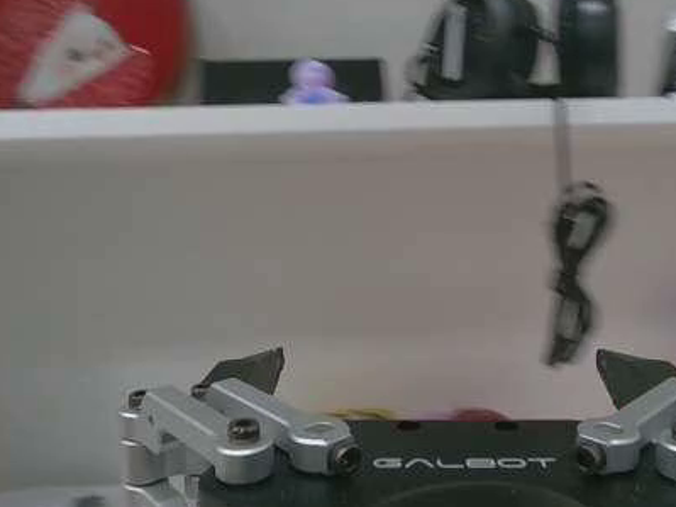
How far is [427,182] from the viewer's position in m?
0.664

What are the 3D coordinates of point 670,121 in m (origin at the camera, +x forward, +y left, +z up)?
(0.433, -0.229, 0.091)

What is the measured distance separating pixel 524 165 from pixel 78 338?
1.543ft

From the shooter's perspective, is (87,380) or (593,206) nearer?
(593,206)

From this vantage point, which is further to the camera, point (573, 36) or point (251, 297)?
point (251, 297)

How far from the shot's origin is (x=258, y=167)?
2.169 ft

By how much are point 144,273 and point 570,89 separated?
1.415ft

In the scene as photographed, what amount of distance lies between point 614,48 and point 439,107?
0.149 m

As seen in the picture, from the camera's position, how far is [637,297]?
0.676 metres

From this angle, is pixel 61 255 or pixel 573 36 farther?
pixel 61 255

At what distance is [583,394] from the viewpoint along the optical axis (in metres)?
0.683

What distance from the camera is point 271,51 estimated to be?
0.656 m

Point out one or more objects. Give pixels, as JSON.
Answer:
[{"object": "hanging cable", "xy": [570, 273]}]

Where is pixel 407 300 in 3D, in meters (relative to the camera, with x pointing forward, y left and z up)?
(0.673, -0.071, -0.048)

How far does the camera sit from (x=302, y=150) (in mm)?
551

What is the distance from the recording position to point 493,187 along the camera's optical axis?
0.665 metres

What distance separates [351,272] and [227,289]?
0.122 metres

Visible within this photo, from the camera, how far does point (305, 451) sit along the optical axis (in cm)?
12.5
